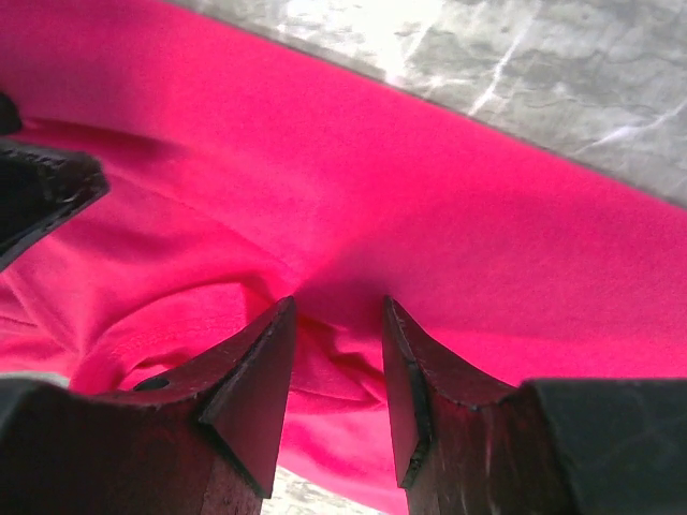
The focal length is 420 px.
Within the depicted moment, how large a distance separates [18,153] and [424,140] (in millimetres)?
108

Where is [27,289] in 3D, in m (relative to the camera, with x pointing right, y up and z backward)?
(-0.138, -0.014, -0.178)

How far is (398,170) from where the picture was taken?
0.421 feet

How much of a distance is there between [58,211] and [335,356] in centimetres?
10.4

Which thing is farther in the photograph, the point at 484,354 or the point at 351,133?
the point at 484,354

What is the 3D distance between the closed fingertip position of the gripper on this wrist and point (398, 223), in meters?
0.038

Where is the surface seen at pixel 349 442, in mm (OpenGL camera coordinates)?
(-1, -92, -205)

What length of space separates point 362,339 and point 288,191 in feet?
0.205

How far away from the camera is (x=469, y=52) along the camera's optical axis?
116mm

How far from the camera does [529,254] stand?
131mm

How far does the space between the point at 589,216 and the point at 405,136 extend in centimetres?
5.9

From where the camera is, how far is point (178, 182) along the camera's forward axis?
0.478 feet

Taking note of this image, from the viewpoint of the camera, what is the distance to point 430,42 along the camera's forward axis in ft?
0.384

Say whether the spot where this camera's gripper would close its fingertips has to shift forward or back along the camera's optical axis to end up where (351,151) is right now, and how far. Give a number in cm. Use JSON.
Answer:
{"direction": "back", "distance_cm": 2.1}

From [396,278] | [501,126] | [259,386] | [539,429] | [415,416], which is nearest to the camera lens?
[539,429]

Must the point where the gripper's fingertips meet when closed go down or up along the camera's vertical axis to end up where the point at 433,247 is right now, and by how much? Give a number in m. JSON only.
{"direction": "up", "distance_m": 0.021}

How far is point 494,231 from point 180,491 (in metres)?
0.106

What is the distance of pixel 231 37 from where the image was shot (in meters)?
0.125

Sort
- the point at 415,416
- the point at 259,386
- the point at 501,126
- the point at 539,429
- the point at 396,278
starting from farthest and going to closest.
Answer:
1. the point at 396,278
2. the point at 501,126
3. the point at 259,386
4. the point at 415,416
5. the point at 539,429

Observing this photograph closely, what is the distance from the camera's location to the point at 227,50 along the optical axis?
0.125 m

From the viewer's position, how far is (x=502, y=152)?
12.2cm

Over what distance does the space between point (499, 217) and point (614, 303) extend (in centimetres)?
4.9

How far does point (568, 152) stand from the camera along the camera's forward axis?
4.81 inches

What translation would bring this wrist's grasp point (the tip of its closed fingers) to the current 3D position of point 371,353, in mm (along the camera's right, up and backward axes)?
(13, -20, -14)

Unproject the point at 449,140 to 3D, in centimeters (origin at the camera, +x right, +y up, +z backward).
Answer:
(2.9, 3.4, -12.4)

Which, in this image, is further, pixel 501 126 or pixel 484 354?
pixel 484 354

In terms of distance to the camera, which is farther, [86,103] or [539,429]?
[86,103]
